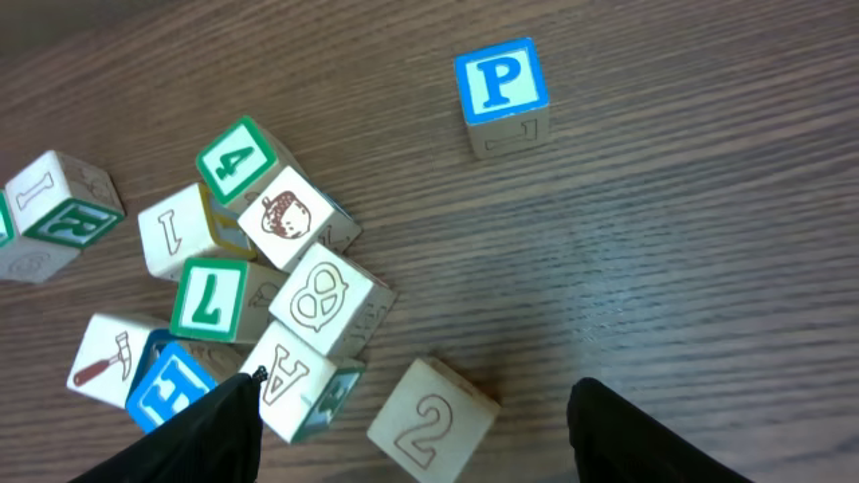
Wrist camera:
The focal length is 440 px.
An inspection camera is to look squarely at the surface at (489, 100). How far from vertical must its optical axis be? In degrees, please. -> 1
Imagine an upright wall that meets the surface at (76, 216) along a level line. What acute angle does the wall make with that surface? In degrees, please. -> 1
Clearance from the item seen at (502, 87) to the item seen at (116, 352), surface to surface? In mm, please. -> 138
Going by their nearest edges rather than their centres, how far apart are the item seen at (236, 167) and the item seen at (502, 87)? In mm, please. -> 73
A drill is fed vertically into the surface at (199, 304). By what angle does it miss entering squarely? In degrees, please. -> 1
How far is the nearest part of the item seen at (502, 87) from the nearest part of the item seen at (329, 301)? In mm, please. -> 62
